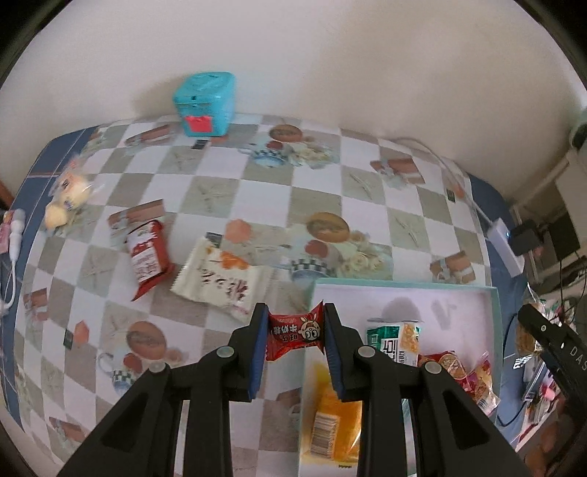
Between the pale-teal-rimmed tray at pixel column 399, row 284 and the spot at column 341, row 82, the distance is 30.2 centimeters.
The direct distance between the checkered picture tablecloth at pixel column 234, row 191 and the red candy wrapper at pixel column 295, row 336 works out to 21.0 centimeters.
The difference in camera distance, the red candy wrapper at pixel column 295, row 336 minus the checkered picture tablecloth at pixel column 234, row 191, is -15.7 centimeters.
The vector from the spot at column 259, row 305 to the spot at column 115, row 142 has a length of 42.7 centimeters.
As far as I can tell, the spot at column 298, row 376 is 19.6 centimeters from the camera.
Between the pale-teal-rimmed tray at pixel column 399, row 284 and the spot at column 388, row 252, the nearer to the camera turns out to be the pale-teal-rimmed tray at pixel column 399, row 284.
